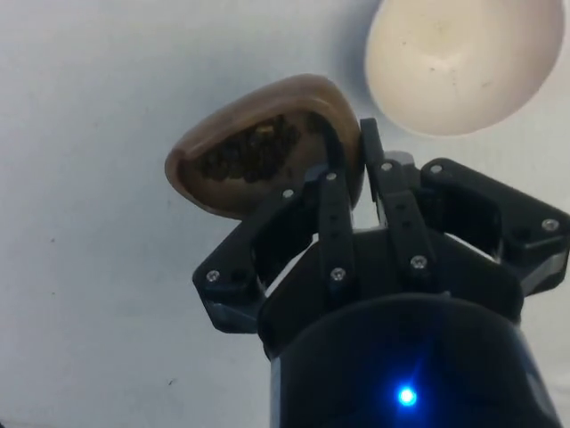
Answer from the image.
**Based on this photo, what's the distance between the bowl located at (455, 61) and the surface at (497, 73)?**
~3.1 cm

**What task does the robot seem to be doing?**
It seems to be tipping a cup of small dark pieces, perhaps to pour them into a bowl.

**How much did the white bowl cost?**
Can't tell from the photo

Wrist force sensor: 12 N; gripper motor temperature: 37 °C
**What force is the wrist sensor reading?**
The wrist force sensor reads 12 N.

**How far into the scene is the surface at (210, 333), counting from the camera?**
~56.8 cm

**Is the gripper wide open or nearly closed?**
Nearly closed

